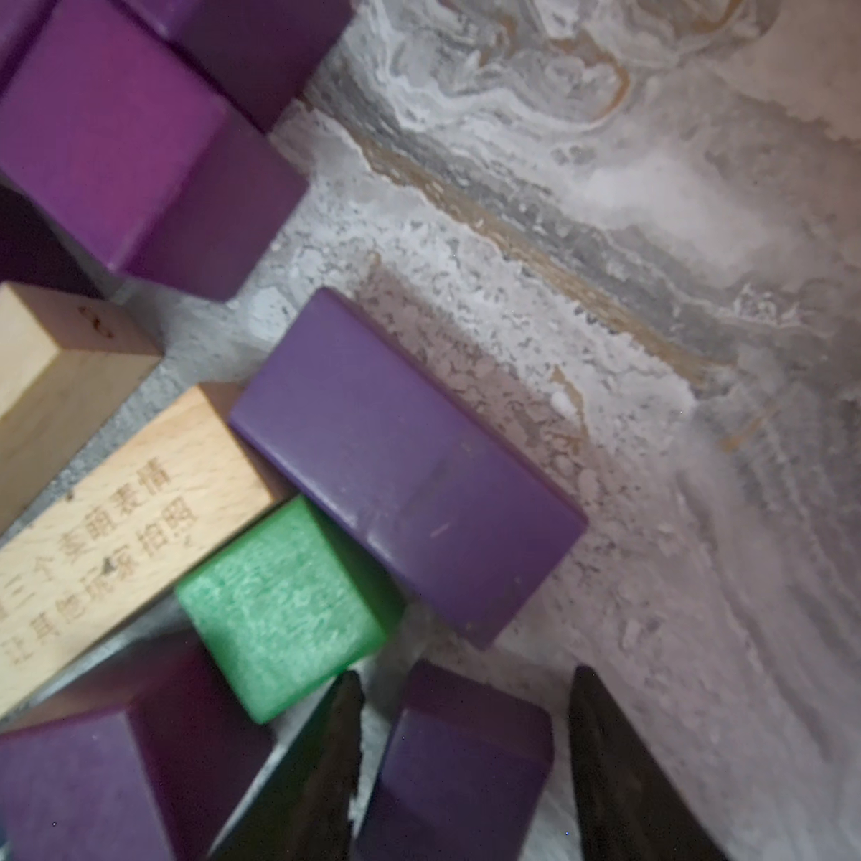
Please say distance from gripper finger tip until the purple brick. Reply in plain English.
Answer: Approximately 0.6 in.
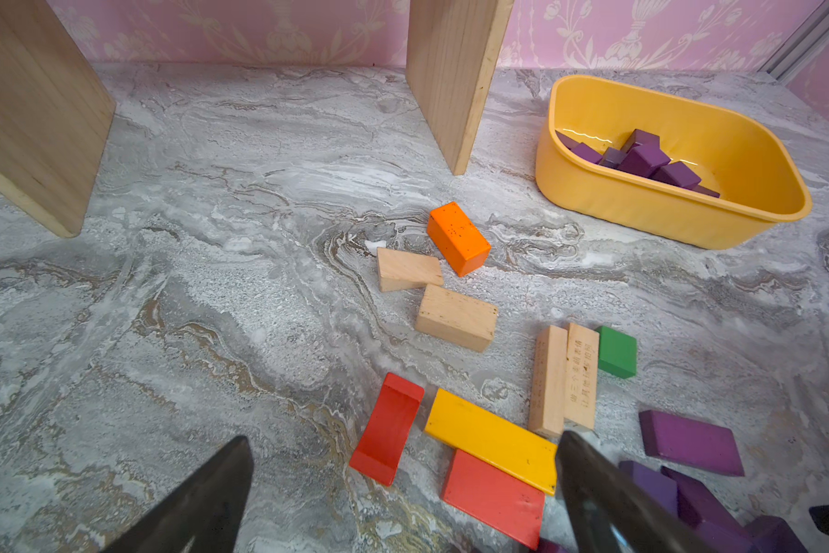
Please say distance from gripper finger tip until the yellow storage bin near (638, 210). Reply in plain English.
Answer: Approximately 13.2 in.
